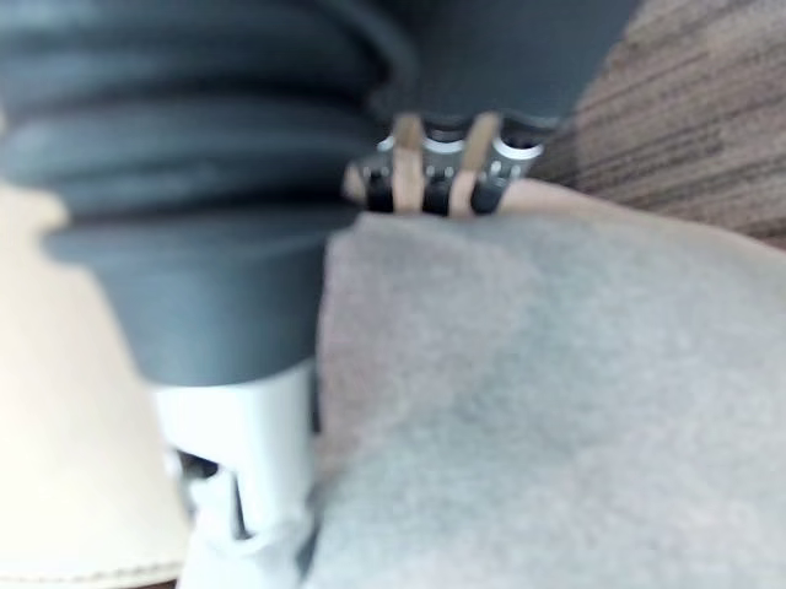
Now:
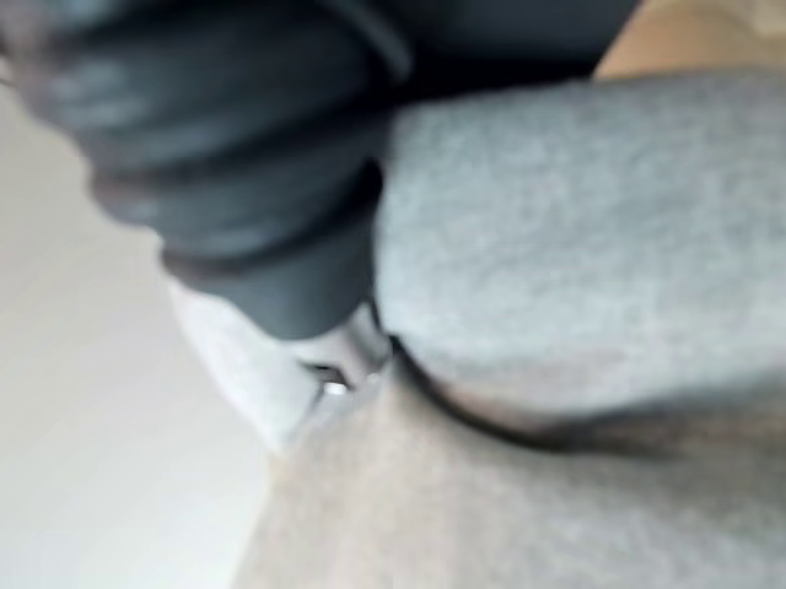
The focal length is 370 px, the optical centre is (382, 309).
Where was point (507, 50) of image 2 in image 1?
moved
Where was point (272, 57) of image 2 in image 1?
on the gripper
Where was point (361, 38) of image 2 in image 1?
on the gripper
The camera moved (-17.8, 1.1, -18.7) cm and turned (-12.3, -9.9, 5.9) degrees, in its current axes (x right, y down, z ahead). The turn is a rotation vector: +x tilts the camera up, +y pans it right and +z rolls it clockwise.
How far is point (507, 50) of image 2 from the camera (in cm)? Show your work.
In image 1: it moved, so can't triangulate
Depth ≈ 6.1 cm
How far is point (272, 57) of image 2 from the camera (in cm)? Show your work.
In image 1: it moves with the camera, so can't triangulate
Depth ≈ 4.4 cm
